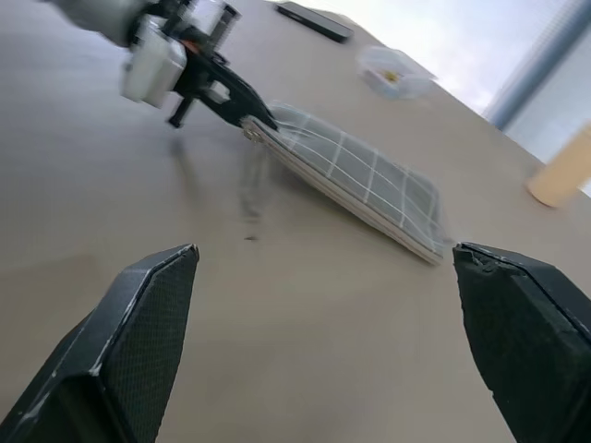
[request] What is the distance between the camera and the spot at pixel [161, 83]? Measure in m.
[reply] Roughly 0.268 m from the viewpoint.
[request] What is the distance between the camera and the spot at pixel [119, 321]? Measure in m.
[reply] Roughly 0.063 m from the viewpoint.
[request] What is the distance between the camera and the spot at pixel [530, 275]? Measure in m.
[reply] Roughly 0.072 m from the viewpoint.
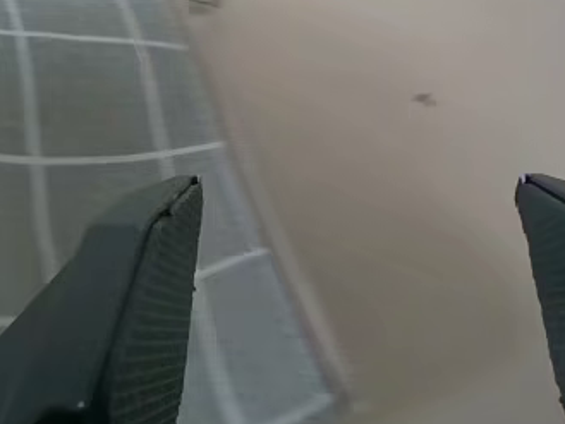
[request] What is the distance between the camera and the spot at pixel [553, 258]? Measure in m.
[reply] Roughly 0.094 m from the viewpoint.
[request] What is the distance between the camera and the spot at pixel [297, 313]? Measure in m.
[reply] Roughly 0.187 m from the viewpoint.
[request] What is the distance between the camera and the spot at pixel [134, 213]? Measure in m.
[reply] Roughly 0.082 m from the viewpoint.
